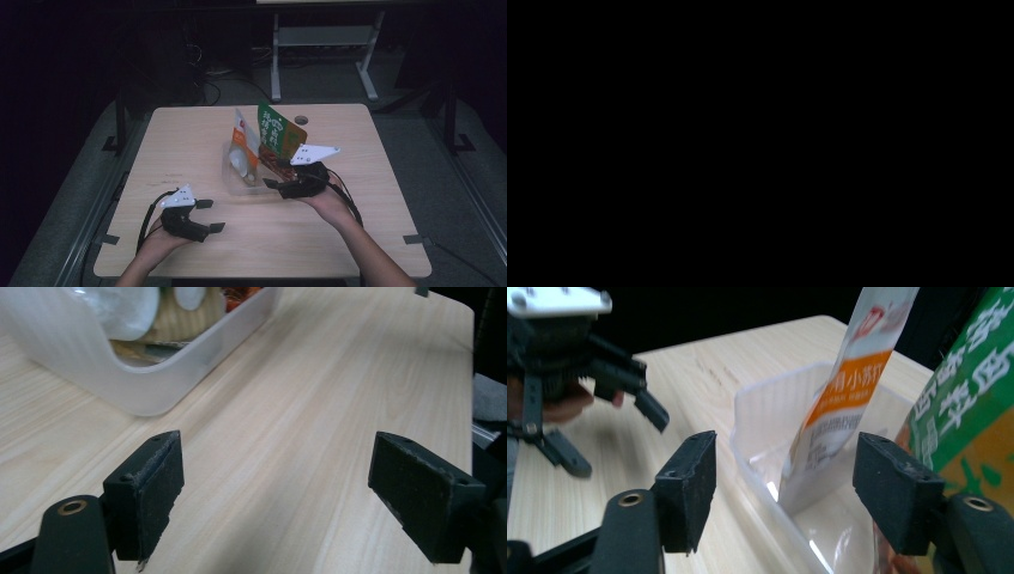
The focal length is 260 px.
Compute the depth of the bin wall at (x=770, y=412) in camera coordinates.
Answer:
0.28 m.
Compute the depth of pixel (x=847, y=516) in camera coordinates.
Answer:
0.25 m.
Compute the depth of pixel (x=673, y=318) in camera coordinates.
Answer:
0.78 m.
Compute the depth of pixel (x=678, y=403) in camera coordinates.
Answer:
0.37 m.
Compute the depth of pixel (x=613, y=416) in camera coordinates.
Answer:
0.35 m.
Compute the depth of pixel (x=818, y=501) in camera coordinates.
Answer:
0.26 m.
